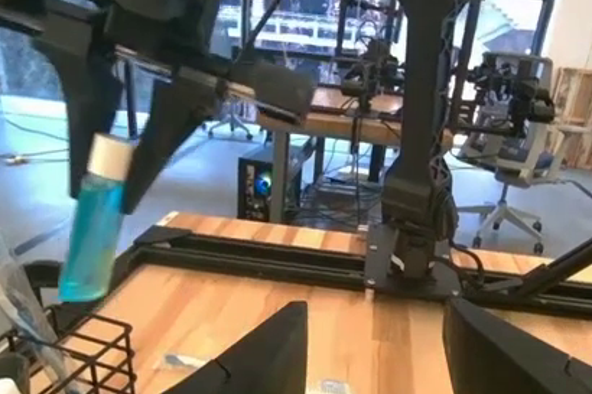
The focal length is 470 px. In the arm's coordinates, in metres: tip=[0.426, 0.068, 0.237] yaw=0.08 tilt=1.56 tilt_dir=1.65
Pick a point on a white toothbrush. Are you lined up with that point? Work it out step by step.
White toothbrush: pixel (10, 285)
Where the gripper would land, going straight down: below the image
Offset right in the image ≈ -0.207 m
Offset up in the image ≈ 0.164 m
Image right, in the arm's axes = (cos(yaw), sin(yaw)) = (cos(0.08), sin(0.08)) = (0.997, 0.080)
Image up, in the arm's axes = (-sin(yaw), cos(yaw)) = (-0.080, 0.997)
Move = offset right × image right + offset up × image up = -0.207 × (0.997, 0.080) + 0.164 × (-0.080, 0.997) = (-0.219, 0.147) m
Target = tip + move = (0.426, 0.068) + (-0.219, 0.147) = (0.207, 0.215) m
Length of the move = √((-0.219)² + 0.147²) = 0.264 m
Lined up (within 0.02 m)? 0.264 ≥ 0.02, so no
